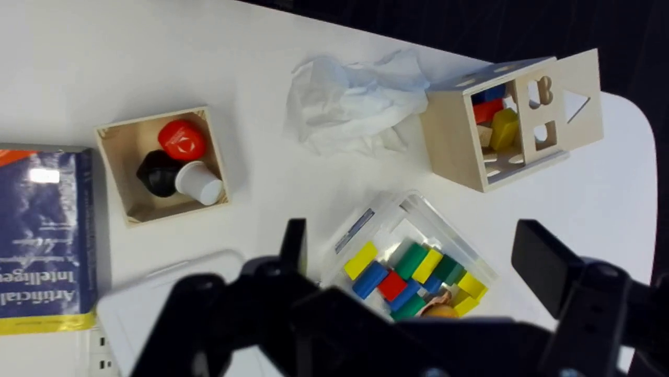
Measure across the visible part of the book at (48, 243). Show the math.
Actual size ~ 23.1 cm
Edge pixels: (48, 150), (48, 331)
Size in the image = 331 - 150 = 181 px
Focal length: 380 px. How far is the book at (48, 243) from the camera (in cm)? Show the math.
Distance from the camera = focal length * actual size / size in the image = 380 * 23.1 / 181 = 48.5 cm
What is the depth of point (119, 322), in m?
0.54
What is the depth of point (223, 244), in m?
0.58
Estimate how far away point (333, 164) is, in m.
0.59
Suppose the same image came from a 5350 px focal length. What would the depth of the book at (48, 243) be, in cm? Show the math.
Distance from the camera = focal length * actual size / size in the image = 5350 * 23.1 / 181 = 682.8 cm
